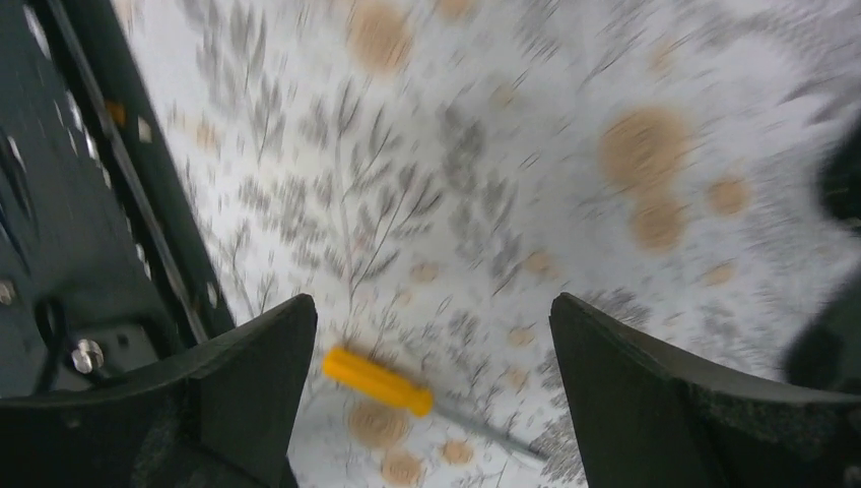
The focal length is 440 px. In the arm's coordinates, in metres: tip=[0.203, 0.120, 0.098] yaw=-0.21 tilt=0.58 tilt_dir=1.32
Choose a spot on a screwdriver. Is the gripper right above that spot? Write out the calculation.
Screwdriver: at (348, 368)
Going straight down, the gripper lands at: (430, 233)
Gap right in the picture ≈ -0.047 m
Gap up in the picture ≈ -0.074 m
Picture right, in the arm's axes = (cos(yaw), sin(yaw)) = (cos(-0.21), sin(-0.21)) = (0.978, -0.208)
Picture up, in the arm's axes = (-sin(yaw), cos(yaw)) = (0.208, 0.978)
Move = gap right × picture right + gap up × picture up = -0.047 × (0.978, -0.208) + (-0.074) × (0.208, 0.978) = (-0.061, -0.063) m
Goal = tip + move = (0.203, 0.120) + (-0.061, -0.063) = (0.142, 0.057) m
Length of the move = √((-0.061)² + (-0.063)²) = 0.088 m
Lined up (within 0.02 m)? 0.088 ≥ 0.02, so no
